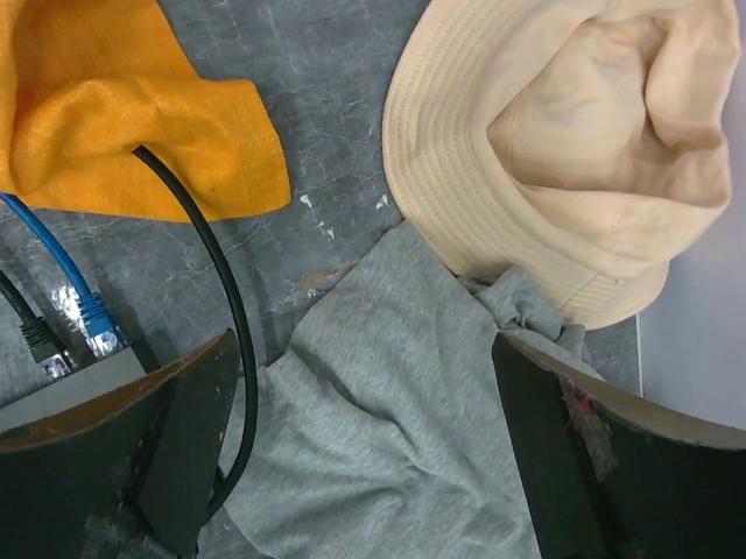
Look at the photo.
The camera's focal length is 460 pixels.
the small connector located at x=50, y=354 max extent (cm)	3.4
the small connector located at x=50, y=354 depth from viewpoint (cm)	24.0
